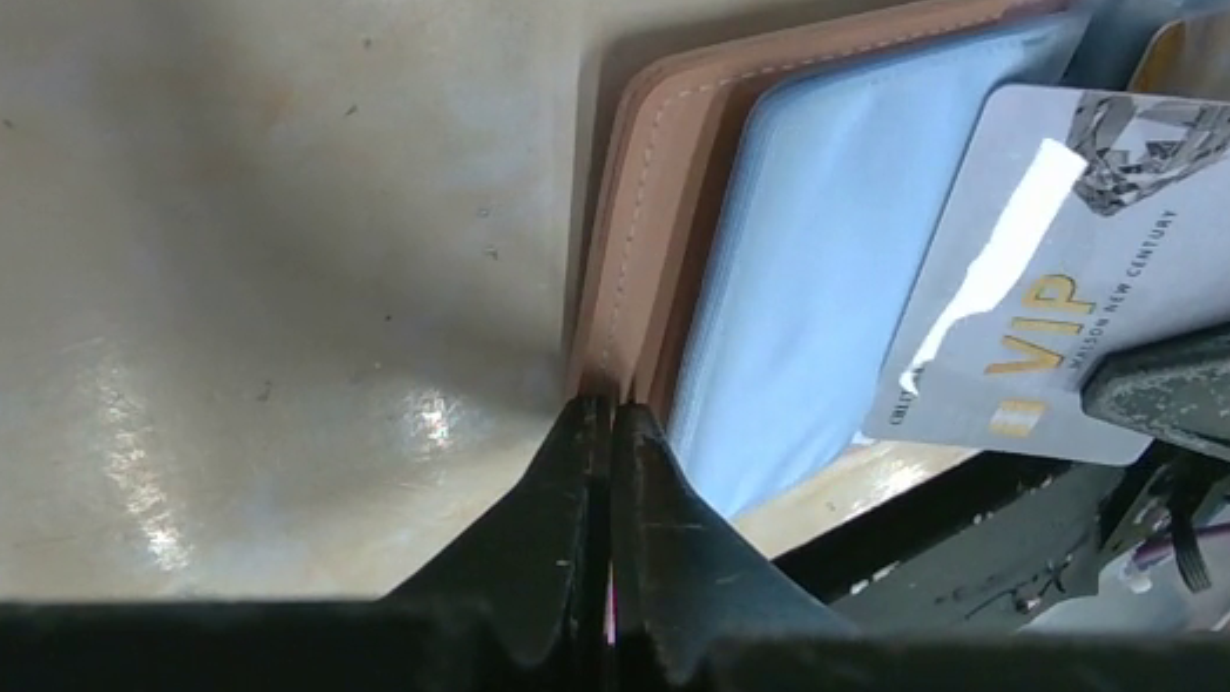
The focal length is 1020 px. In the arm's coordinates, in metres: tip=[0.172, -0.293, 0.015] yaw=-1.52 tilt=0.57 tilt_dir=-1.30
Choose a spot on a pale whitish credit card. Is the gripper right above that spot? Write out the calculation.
Pale whitish credit card: at (1139, 202)
Spot straight below the gripper: (585, 404)
Error right in the image ~ 0.082 m
Error up in the image ~ 0.023 m
Image right, in the arm's axes = (cos(yaw), sin(yaw)) = (cos(-1.52), sin(-1.52)) = (0.051, -0.999)
Image up, in the arm's axes = (-sin(yaw), cos(yaw)) = (0.999, 0.051)
Move = error right * image right + error up * image up = 0.082 * (0.051, -0.999) + 0.023 * (0.999, 0.051) = (0.027, -0.081) m
Goal = tip + move = (0.172, -0.293) + (0.027, -0.081) = (0.199, -0.374) m
Length of the move = sqrt(0.027**2 + (-0.081)**2) = 0.085 m
Lined up (within 0.02 m)? 0.085 >= 0.02, so no
